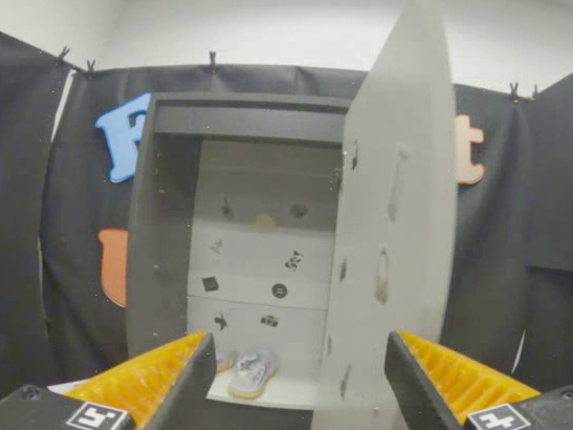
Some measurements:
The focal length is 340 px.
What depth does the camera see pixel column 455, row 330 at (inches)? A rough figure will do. 37 inches.
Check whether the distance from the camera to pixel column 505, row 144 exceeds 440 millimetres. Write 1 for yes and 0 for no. 1
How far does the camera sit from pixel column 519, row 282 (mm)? 911 millimetres.
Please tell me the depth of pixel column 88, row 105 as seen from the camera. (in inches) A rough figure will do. 44 inches.
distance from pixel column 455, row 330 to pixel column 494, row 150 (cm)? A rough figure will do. 71 centimetres.
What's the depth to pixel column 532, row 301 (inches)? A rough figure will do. 34 inches.
